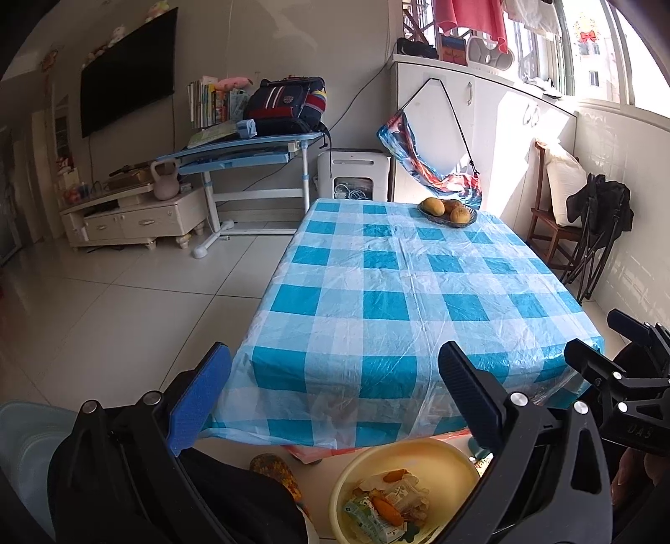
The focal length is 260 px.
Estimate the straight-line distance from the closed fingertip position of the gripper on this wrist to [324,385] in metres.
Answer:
0.137

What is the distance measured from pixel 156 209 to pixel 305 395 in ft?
4.876

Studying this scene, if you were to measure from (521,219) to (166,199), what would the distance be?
213.6 centimetres

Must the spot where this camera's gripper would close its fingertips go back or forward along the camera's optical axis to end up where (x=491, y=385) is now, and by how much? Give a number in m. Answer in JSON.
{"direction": "back", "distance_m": 0.058}

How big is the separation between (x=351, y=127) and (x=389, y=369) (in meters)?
1.401

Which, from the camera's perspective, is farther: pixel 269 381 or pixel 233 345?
pixel 233 345

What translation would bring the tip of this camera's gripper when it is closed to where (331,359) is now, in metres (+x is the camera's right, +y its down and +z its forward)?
(-0.002, 0.051, 0.113)

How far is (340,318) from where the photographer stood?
294mm

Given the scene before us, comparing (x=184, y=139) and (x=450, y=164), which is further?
(x=184, y=139)

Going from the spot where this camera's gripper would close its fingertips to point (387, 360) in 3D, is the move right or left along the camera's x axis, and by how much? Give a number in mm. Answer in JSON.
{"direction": "right", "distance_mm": 54}

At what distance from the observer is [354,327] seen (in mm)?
283

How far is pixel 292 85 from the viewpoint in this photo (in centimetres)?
90.4

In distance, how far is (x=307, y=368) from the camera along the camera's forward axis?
0.240m

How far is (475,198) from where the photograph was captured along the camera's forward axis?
3.833 ft

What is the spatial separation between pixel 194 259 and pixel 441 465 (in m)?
1.412

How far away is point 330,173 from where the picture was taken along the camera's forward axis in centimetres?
122.0

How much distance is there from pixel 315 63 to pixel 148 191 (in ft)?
4.130

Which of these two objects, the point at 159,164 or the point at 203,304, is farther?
the point at 159,164

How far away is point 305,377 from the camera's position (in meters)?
0.241

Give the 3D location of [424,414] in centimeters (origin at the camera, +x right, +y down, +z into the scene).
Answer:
(10.6, 16.6, 25.4)

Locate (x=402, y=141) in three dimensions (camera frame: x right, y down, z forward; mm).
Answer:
(324, -611, 1074)

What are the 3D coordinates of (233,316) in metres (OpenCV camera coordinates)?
(-0.381, 0.172, 0.920)

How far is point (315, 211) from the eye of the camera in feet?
1.919

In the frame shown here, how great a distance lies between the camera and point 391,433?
0.913ft

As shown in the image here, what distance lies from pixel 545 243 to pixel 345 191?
51.08 inches

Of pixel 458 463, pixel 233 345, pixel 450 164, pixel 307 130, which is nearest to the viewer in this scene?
pixel 458 463

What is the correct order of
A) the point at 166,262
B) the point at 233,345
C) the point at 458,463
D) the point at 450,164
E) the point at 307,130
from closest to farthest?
the point at 458,463
the point at 233,345
the point at 307,130
the point at 450,164
the point at 166,262
